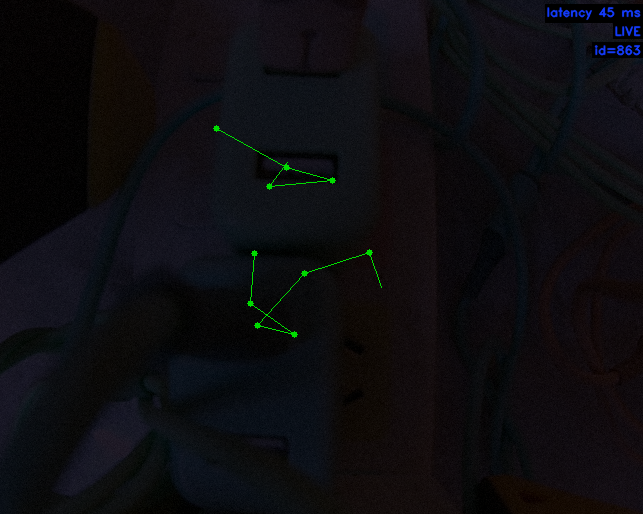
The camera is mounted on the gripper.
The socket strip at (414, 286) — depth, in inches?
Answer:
4.6 inches
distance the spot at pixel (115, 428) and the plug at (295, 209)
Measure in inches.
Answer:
4.5 inches
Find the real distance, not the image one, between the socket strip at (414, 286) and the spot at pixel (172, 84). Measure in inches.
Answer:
3.5 inches
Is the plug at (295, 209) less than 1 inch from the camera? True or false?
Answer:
false
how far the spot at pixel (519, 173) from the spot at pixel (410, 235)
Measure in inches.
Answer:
1.8 inches
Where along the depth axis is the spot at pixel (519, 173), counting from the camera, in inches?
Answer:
5.4 inches
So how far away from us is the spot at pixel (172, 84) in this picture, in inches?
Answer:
5.0 inches
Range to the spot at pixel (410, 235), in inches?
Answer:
4.7 inches
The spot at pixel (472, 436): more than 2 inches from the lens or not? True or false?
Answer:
true
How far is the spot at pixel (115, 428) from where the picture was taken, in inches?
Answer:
5.5 inches
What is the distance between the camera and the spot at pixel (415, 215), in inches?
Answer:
4.7 inches
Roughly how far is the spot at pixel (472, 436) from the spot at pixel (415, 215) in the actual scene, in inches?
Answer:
2.6 inches
